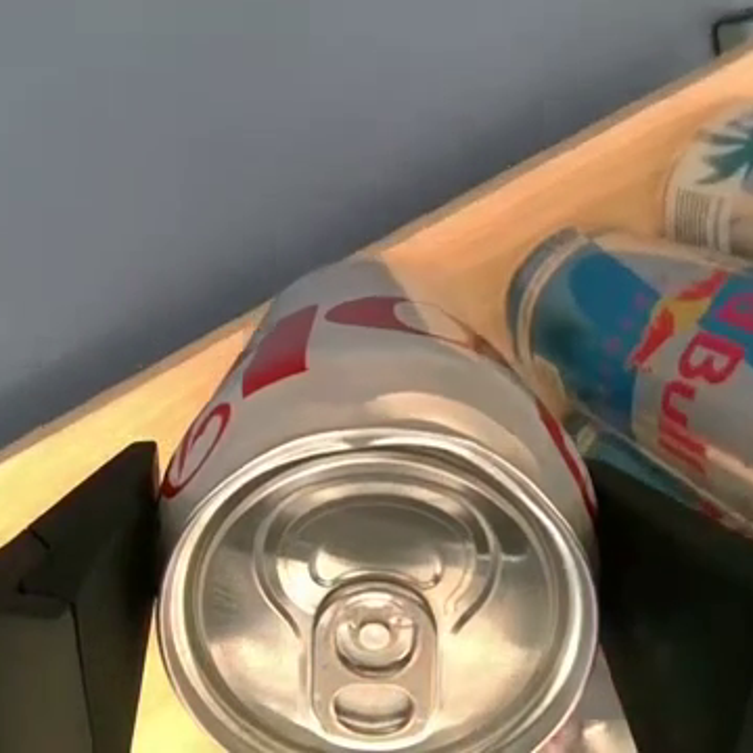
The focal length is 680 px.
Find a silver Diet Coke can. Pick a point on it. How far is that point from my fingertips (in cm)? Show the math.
Where the fingertips would meet: pixel (377, 494), depth ≈ 10.9 cm
Silver Diet Coke can: pixel (377, 609), depth ≈ 8.4 cm
Forward = object depth − fingertip depth = 8.4 − 10.9 = -2.5 cm
Right of the fingertips ≈ -0.2 cm
Down from the fingertips ≈ 1.0 cm
Distance = √(forward² + right² + down²) = √((-2.5)² + (-0.2)² + 1.0²) = 2.7 cm
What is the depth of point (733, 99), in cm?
20.0
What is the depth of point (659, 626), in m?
0.076
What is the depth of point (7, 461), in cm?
19.3
